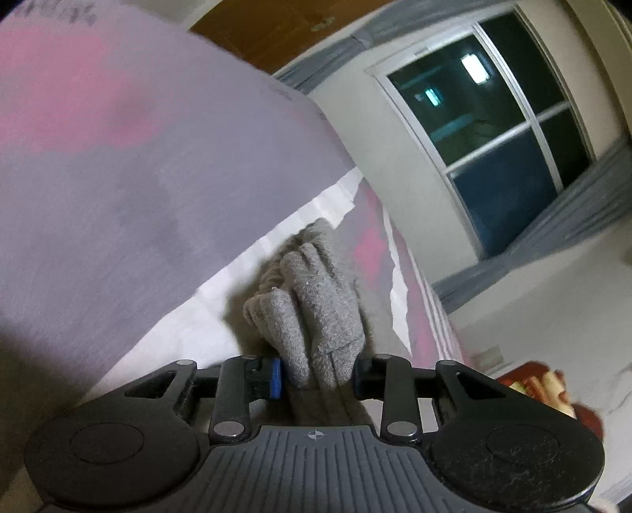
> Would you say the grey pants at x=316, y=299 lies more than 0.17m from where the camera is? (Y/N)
N
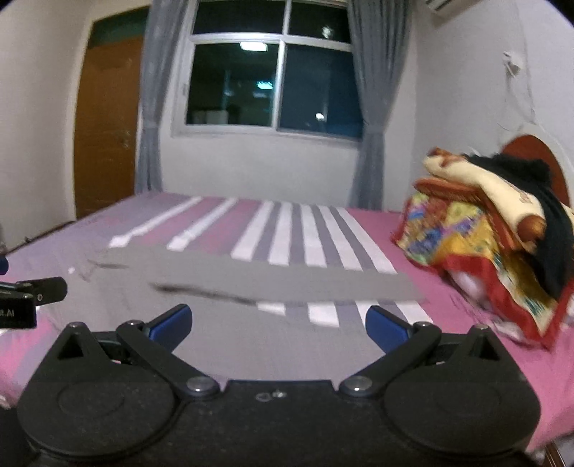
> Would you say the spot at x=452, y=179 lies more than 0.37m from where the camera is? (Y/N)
Y
